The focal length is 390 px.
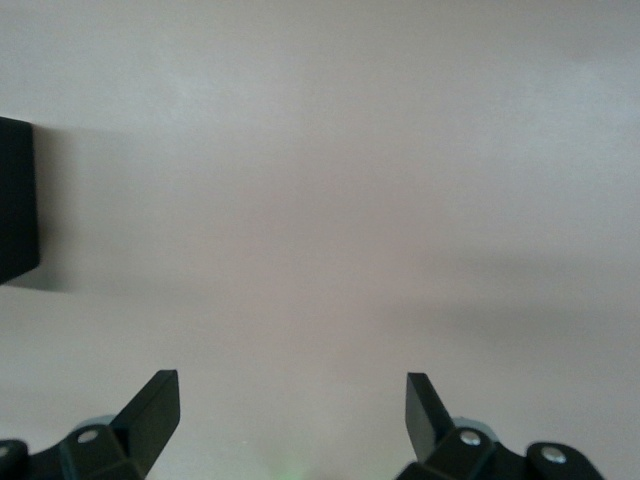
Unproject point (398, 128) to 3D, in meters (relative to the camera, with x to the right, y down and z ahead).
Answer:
(0.104, -0.155, 0.529)

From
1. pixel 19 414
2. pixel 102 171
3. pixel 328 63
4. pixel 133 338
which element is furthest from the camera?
pixel 19 414

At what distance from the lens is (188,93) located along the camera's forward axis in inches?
21.15

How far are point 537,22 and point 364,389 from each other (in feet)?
1.872

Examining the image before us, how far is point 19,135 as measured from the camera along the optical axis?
0.541 m

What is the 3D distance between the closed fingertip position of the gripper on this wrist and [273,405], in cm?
51.8

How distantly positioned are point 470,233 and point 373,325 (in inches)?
7.77

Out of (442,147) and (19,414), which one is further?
(19,414)

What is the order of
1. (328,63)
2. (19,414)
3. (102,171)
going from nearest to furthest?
(328,63) → (102,171) → (19,414)

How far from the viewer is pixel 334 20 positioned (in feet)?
1.658

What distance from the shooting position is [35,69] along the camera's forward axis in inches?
21.42

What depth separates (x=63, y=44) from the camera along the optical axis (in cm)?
53.4

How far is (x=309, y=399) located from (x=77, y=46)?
2.049 feet

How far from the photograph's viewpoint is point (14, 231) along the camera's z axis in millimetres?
549

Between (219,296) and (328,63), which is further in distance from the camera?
(219,296)

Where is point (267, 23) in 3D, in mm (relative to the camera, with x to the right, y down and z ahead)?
(-73, -290, 511)

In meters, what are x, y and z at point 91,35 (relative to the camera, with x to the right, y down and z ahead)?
(-0.319, -0.285, 0.529)

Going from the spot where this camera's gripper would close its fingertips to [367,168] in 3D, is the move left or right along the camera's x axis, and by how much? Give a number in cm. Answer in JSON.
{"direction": "right", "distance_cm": 7.4}

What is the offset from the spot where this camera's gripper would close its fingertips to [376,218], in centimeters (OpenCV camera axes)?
(8.8, -9.3, 39.3)

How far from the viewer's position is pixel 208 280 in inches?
23.39

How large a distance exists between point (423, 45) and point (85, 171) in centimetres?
51.3

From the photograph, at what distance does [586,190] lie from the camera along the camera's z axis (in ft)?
1.736

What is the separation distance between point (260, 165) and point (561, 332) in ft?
1.671

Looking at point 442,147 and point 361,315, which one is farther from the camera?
point 361,315

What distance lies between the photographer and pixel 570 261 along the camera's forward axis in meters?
0.551

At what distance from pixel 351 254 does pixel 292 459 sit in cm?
37.3

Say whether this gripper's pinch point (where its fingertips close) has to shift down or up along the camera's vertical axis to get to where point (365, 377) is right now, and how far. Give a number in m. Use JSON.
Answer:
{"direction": "down", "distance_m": 0.155}
